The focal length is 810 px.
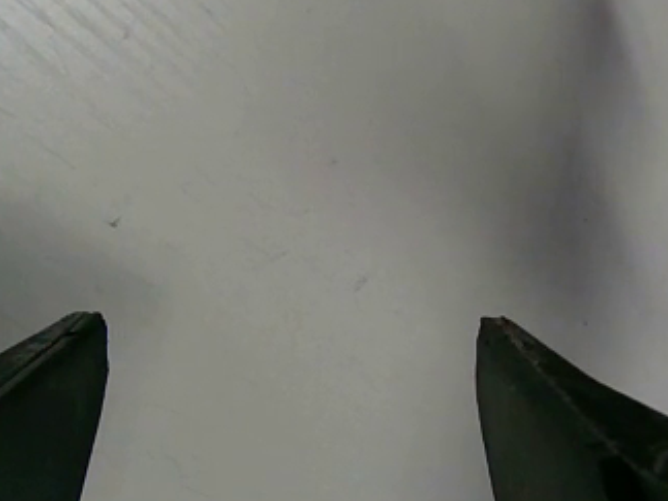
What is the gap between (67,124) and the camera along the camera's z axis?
194 mm

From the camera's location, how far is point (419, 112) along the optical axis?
27.4 centimetres

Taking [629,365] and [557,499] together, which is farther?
[629,365]

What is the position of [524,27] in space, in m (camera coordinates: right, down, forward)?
(0.070, -0.081, 0.296)

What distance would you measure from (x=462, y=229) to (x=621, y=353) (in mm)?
178

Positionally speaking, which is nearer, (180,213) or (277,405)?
(180,213)

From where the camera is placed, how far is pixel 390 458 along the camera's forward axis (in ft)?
1.075

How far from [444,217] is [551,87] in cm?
7.1

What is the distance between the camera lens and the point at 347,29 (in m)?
0.241

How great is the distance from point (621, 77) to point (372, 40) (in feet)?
0.494

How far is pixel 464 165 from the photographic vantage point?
0.298 meters

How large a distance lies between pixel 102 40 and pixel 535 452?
14.1cm

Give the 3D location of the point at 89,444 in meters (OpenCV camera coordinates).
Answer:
(-0.043, 0.034, 0.140)

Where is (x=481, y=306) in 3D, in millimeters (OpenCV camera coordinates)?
(60, 23, 335)

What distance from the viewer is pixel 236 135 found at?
22.8 centimetres

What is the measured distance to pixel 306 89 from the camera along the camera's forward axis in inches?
9.39

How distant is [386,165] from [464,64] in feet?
0.152

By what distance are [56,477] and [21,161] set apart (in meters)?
0.093

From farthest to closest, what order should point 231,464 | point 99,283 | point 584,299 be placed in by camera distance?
point 584,299, point 231,464, point 99,283

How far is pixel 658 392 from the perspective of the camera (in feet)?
1.612

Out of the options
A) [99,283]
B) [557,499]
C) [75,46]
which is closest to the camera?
[557,499]

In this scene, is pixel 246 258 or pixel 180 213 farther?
pixel 246 258

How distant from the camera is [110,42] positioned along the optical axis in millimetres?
194
